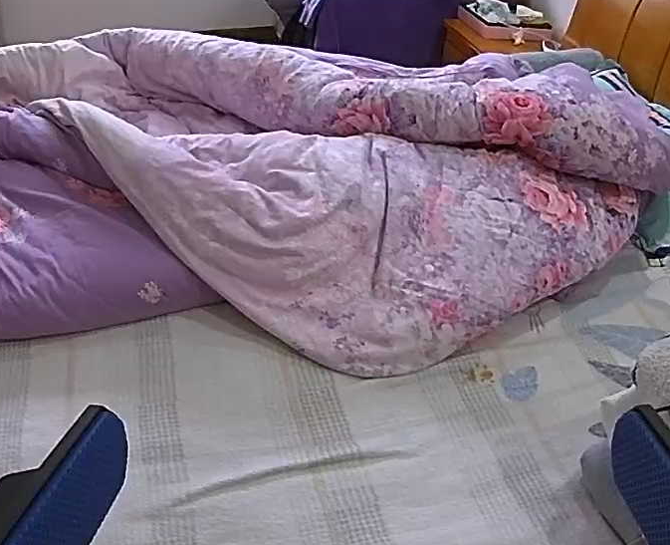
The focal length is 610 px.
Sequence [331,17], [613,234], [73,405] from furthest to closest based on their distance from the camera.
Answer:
[331,17], [613,234], [73,405]

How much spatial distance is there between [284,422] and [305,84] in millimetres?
671

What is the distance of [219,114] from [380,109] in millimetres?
387

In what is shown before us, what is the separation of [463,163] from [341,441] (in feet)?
1.657

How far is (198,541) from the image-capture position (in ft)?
2.124

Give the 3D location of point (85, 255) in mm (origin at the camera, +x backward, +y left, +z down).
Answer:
(-874, 379, -22)

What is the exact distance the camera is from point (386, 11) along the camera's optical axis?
2.072 m

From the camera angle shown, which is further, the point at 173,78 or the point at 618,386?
the point at 173,78

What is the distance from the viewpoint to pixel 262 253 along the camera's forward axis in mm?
899

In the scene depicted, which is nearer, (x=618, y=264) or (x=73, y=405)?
(x=73, y=405)

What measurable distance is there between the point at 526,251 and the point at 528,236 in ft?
0.083

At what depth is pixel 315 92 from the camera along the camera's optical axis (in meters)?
1.137

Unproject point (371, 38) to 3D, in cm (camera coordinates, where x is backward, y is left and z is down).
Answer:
(-210.4, -12.9, -84.7)

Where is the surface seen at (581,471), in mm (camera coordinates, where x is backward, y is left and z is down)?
(-742, -327, 271)

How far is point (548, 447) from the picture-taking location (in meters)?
0.776

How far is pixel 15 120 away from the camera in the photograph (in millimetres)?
1040

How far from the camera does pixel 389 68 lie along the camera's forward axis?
1.298 metres

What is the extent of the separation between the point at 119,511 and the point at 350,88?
82.5 cm

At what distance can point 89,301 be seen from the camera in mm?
853

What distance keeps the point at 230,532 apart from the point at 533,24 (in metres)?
2.023

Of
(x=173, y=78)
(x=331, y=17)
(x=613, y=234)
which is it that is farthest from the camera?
(x=331, y=17)

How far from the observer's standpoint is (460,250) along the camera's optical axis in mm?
910

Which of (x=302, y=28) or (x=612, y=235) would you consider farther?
(x=302, y=28)
